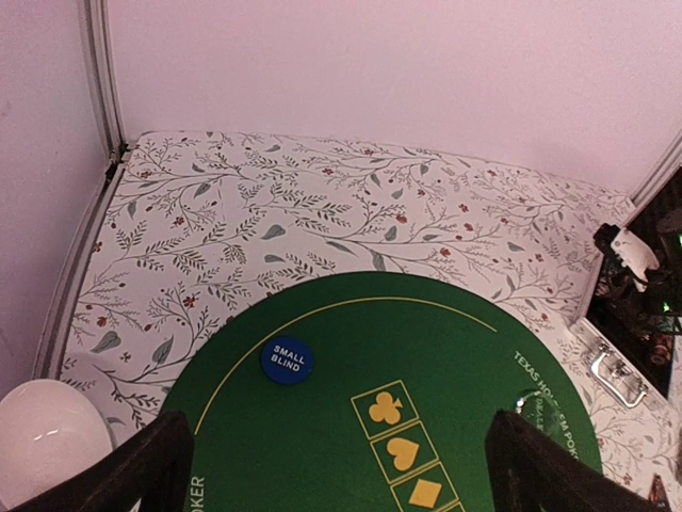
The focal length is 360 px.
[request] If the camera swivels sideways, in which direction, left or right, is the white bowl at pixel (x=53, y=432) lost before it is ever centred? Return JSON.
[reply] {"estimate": "right"}
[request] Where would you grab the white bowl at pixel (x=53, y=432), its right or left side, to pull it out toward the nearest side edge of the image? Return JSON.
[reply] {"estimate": "left"}
